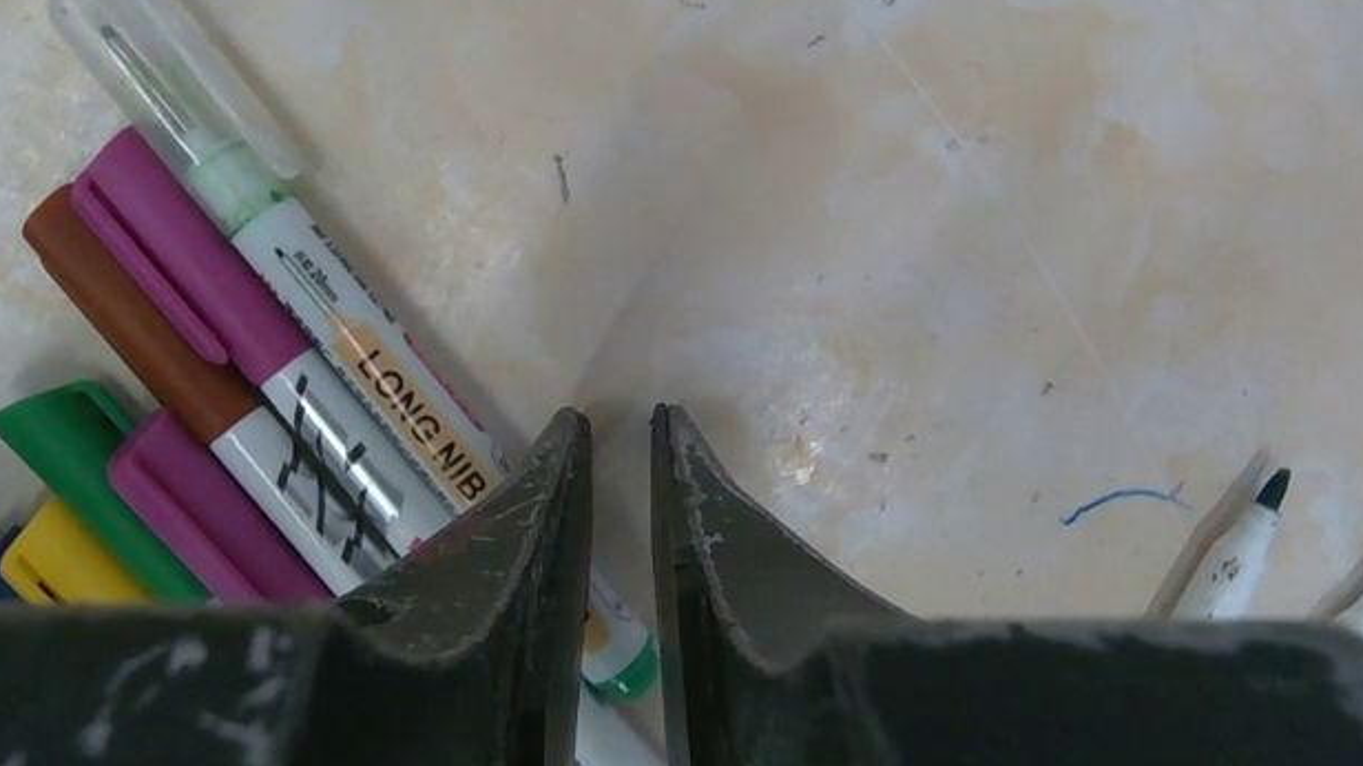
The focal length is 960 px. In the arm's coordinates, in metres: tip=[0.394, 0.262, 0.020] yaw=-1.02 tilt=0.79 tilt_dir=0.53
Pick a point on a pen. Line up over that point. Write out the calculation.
Pen: pixel (299, 499)
Spot straight below the gripper: (623, 425)
Gap right in the picture ≈ -0.048 m
Gap up in the picture ≈ -0.009 m
Picture right, in the arm's axes = (cos(yaw), sin(yaw)) = (cos(-1.02), sin(-1.02)) = (0.523, -0.852)
Picture up, in the arm's axes = (-sin(yaw), cos(yaw)) = (0.852, 0.523)
Move = gap right · picture right + gap up · picture up = -0.048 · (0.523, -0.852) + (-0.009) · (0.852, 0.523) = (-0.033, 0.036) m
New position = tip + move = (0.394, 0.262) + (-0.033, 0.036) = (0.361, 0.298) m
Distance to move = √((-0.033)² + 0.036²) = 0.049 m
Lined up to begin with (within 0.02 m)? 0.049 ≥ 0.02, so no
